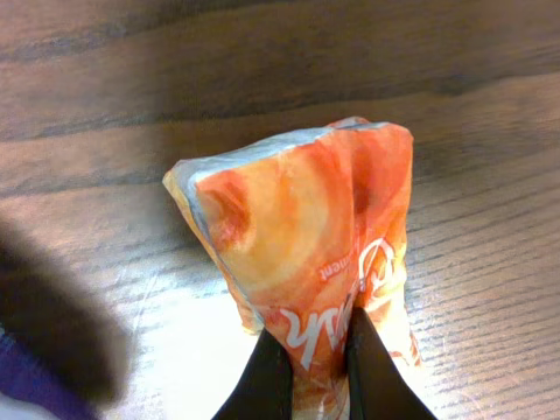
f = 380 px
**Question:** depth of the surface at 186,88 relative to the surface at 349,359, how much more
(in cm)
**Answer:** 2.7 cm

**Question:** What distance is the surface at 13,223 from the camera at (cm)?
**Answer:** 10.5 cm

**Question:** Estimate how far from the lens the surface at 421,267 is. (in cm)
**Answer:** 11.1 cm

**Question:** Depth of the surface at 456,111 from the viewer (cm)?
**Answer:** 9.9 cm

**Question:** How far does the surface at 498,99 lie from the point of view of this shot (cm)?
**Answer:** 9.8 cm

**Question:** What distance is the surface at 71,37 from the camera at (cm)?
**Answer:** 9.3 cm

**Question:** how far is the surface at 498,99 from the surface at 13,223 in real life
(in cm)
**Answer:** 13.4 cm

